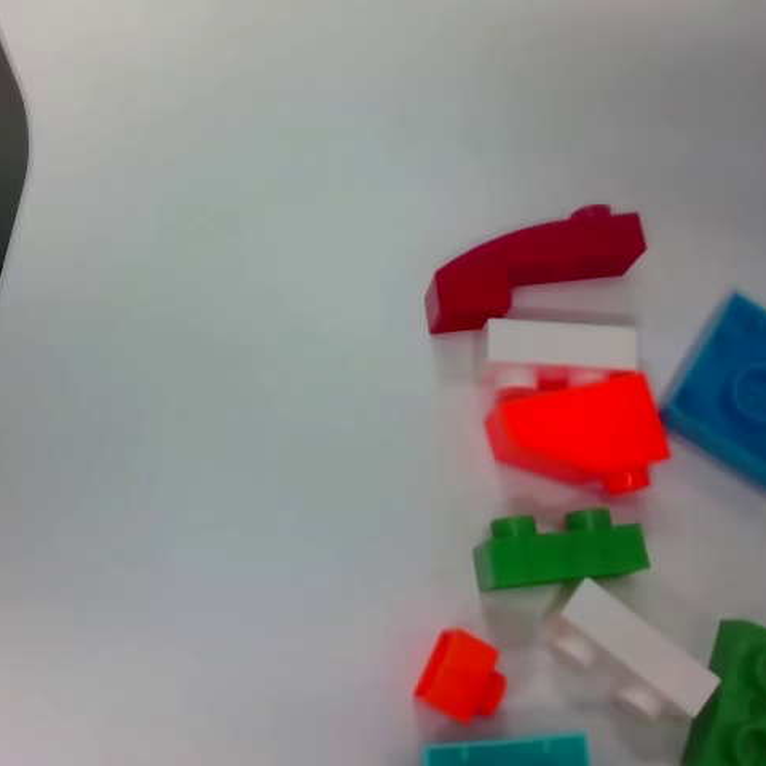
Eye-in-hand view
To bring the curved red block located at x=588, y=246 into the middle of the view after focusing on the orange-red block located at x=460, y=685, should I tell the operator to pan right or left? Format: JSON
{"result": "right"}
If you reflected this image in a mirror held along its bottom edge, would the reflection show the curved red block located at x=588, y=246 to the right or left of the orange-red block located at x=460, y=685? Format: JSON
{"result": "right"}
